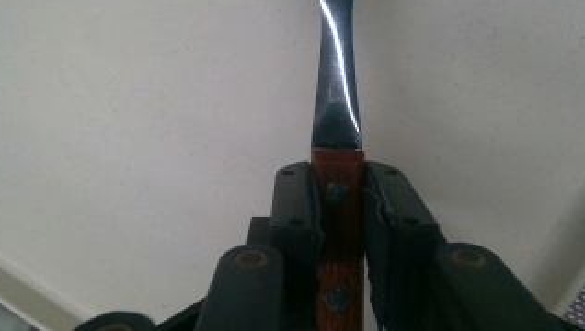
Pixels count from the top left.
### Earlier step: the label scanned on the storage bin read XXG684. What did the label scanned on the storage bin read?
XXG684

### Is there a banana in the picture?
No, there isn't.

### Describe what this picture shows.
A dark robotic gripper is holding a utensil with a brown riveted handle and a shiny metal end above a pale surface.

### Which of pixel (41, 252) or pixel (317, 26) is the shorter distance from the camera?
The closer one is pixel (317, 26).

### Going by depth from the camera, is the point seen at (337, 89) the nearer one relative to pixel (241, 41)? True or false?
true

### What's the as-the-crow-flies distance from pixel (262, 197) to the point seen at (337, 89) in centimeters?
Around 6.8 centimeters, point to point.

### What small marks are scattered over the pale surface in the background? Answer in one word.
Specks

